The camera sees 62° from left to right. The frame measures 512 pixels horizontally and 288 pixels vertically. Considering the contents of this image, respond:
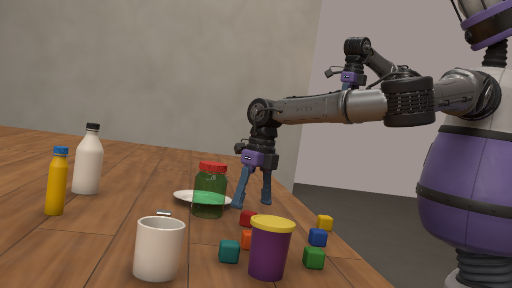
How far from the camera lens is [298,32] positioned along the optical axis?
5.420m

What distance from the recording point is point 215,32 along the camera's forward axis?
5273mm

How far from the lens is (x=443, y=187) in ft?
3.744

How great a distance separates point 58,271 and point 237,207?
417 mm

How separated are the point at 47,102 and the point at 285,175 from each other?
302.1 centimetres

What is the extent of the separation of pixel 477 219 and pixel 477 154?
167 millimetres

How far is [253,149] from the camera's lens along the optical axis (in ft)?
3.196

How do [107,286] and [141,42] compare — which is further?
[141,42]

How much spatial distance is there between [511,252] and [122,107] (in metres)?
4.739

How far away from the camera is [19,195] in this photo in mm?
994

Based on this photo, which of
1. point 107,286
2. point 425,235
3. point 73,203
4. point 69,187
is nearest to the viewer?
point 107,286

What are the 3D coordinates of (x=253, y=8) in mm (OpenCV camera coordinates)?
(-31, -1675, 5312)

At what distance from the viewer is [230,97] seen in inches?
211.53

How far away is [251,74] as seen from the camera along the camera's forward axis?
538.4 centimetres

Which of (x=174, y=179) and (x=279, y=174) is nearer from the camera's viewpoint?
(x=174, y=179)

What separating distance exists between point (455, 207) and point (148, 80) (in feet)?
15.046

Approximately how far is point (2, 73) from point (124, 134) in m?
1.526

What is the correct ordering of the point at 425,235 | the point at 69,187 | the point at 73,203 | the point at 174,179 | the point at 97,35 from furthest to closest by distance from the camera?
the point at 97,35 → the point at 425,235 → the point at 174,179 → the point at 69,187 → the point at 73,203

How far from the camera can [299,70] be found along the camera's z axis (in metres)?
5.467

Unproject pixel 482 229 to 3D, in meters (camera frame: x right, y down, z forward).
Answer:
(0.570, 0.215, 1.081)

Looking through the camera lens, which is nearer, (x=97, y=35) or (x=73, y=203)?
(x=73, y=203)

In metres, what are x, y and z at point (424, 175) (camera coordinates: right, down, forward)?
(0.484, 0.090, 1.234)

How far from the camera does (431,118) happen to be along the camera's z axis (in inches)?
30.74
